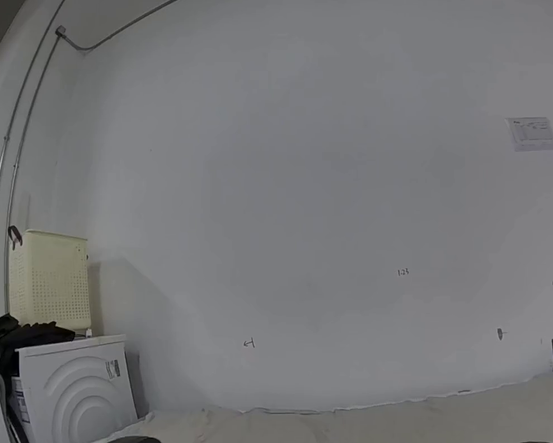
Question: Kindly provide the distance between the surface at (402, 328) and the surface at (93, 192).
Answer: 1.81 m.

Question: does the surface at (441, 237) sit further than 0.68 m away from the lens
Return a boolean.
Answer: True

Question: Checking: how far is the surface at (185, 437) from my camera right now?
Answer: 0.81 m.

